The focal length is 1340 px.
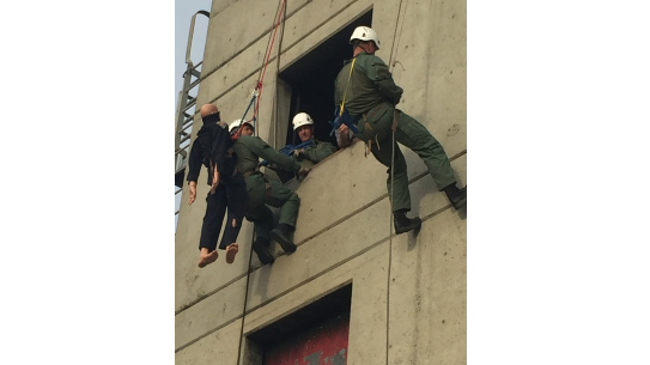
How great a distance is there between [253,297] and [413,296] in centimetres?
233

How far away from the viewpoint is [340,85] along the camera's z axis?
1154 cm

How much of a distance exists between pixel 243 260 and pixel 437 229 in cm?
271

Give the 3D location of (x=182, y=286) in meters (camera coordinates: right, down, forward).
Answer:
(-1.47, 1.08, 13.87)

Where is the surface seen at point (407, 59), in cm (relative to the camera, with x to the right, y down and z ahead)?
(78, -117, 1273)

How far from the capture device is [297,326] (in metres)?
12.4

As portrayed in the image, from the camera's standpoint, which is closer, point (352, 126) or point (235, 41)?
point (352, 126)

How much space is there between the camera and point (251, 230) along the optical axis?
13.4m

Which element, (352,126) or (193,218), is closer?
(352,126)

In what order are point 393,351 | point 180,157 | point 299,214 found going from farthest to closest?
point 180,157 → point 299,214 → point 393,351

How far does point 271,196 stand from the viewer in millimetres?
12757

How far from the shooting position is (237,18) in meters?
16.0

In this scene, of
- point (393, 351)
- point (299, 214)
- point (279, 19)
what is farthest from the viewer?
point (279, 19)

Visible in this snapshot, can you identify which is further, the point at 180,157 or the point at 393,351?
the point at 180,157

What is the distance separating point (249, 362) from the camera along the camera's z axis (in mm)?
12518

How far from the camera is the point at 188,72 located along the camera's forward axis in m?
18.1

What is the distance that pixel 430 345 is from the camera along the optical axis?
10513 mm

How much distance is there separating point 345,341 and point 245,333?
4.03ft

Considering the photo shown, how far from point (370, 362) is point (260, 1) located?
5.99 metres

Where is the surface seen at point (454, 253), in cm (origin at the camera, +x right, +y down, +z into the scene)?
(105, 57, 1085)

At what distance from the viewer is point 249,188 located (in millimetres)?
12451

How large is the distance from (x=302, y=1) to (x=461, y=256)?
514 centimetres

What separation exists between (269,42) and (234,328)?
3746mm
